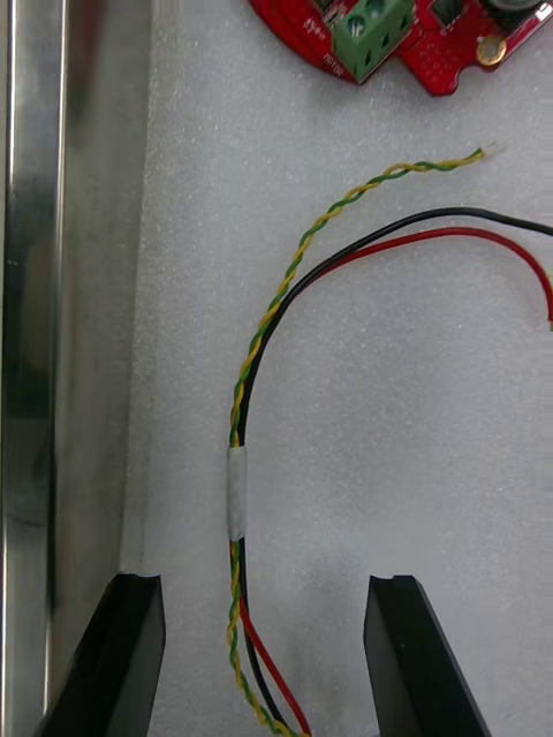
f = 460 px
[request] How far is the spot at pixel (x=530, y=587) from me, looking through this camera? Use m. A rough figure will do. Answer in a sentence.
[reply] The depth of the spot at pixel (x=530, y=587) is 0.13 m.
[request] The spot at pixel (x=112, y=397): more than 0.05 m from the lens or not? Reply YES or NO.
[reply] YES.
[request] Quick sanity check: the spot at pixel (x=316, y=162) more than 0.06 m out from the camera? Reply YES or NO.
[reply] YES.
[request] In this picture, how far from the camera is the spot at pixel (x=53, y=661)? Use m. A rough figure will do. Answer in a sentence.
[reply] Measured from the camera, the spot at pixel (x=53, y=661) is 0.10 m away.
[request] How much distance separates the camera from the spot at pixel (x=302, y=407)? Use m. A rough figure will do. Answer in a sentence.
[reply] From where the picture was taken, the spot at pixel (x=302, y=407) is about 0.12 m away.
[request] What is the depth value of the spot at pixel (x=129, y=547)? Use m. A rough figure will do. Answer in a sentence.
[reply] The distance between the lens and the spot at pixel (x=129, y=547) is 0.13 m.
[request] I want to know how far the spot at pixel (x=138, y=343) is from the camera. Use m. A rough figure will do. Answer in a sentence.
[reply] By my estimate, the spot at pixel (x=138, y=343) is 0.12 m from the camera.
